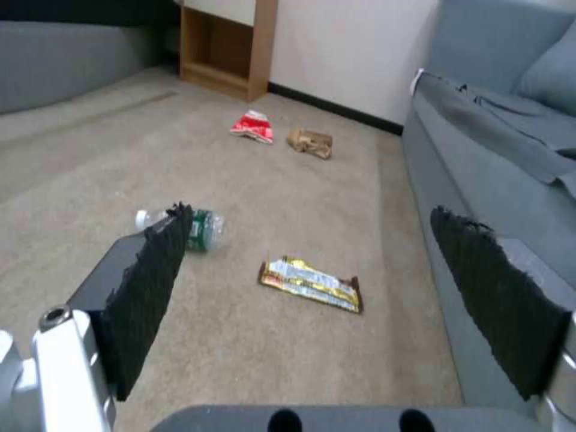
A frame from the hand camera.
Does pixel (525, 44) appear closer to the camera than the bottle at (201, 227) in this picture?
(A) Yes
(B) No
(B) No
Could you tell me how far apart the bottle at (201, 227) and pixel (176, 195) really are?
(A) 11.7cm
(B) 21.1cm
(B) 21.1cm
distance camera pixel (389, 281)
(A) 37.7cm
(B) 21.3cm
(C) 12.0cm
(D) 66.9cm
(D) 66.9cm
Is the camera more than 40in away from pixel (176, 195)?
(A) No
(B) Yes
(A) No
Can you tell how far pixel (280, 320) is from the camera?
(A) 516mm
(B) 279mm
(A) 516mm
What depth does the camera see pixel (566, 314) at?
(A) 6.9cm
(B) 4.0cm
(A) 6.9cm
